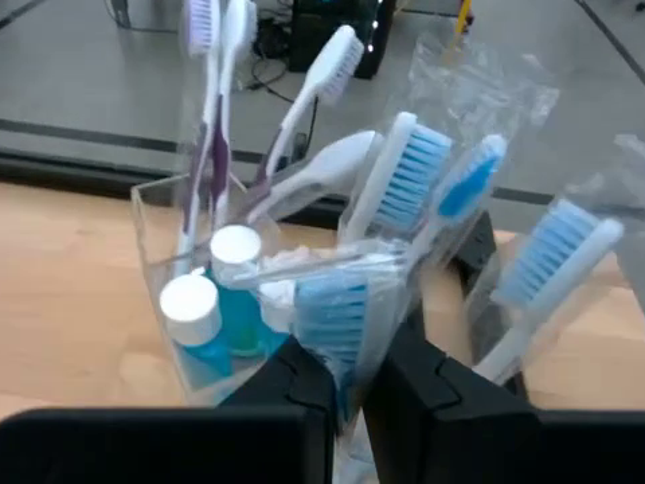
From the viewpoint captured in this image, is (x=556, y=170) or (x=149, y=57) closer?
(x=556, y=170)

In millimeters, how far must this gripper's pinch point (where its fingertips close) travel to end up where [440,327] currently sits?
191

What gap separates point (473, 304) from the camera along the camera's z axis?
0.948 feet

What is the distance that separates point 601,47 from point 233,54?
10.922ft

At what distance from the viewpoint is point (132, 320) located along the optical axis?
10.24 inches

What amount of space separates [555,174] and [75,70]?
220.8 centimetres

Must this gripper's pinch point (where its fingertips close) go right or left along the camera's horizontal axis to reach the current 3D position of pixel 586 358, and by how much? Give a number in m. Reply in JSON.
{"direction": "right", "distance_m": 0.162}

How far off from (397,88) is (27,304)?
2145mm

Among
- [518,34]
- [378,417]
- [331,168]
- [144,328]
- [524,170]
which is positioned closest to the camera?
[378,417]

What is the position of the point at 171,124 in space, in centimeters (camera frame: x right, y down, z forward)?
(-63.7, -49.5, 178.7)

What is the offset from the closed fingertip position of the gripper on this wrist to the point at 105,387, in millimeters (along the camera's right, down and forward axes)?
(-125, 61, 121)

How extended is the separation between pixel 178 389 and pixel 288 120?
0.157m

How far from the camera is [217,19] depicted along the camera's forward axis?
21.2 centimetres

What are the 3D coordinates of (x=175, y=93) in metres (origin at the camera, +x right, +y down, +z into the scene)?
(-0.676, -0.681, 1.946)

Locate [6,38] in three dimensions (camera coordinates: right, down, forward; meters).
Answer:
(-1.633, -1.052, 2.130)

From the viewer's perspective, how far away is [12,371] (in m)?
0.230

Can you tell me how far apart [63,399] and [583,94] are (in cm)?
273.9

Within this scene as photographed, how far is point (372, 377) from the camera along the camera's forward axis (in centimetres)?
8.0

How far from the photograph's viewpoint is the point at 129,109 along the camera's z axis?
1822mm

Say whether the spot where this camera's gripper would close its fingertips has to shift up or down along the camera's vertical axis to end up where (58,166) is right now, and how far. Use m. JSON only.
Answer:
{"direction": "up", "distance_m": 0.077}

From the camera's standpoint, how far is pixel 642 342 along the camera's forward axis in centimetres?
29.3

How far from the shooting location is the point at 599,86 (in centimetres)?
241.4

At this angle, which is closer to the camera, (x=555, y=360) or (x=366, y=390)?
(x=366, y=390)

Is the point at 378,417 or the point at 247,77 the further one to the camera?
the point at 247,77

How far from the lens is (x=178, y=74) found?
80.91 inches

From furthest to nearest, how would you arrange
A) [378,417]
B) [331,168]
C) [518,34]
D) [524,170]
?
[518,34] > [524,170] > [331,168] > [378,417]

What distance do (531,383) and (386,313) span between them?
228 millimetres
